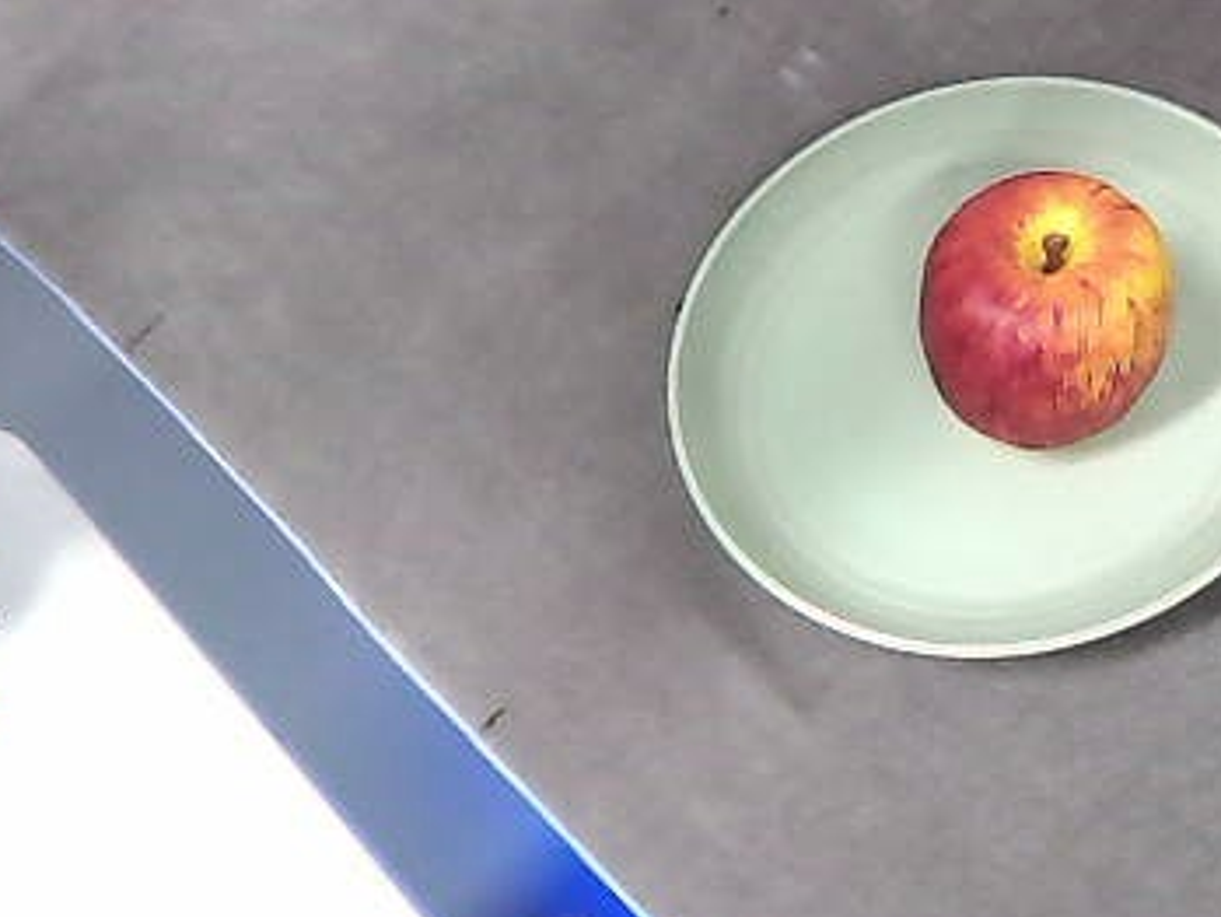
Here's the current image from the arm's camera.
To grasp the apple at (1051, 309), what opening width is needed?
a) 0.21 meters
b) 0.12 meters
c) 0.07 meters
c
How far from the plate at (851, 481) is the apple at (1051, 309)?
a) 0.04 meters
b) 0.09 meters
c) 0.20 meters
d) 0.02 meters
b
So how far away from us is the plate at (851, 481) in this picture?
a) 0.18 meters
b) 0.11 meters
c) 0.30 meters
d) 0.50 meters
d
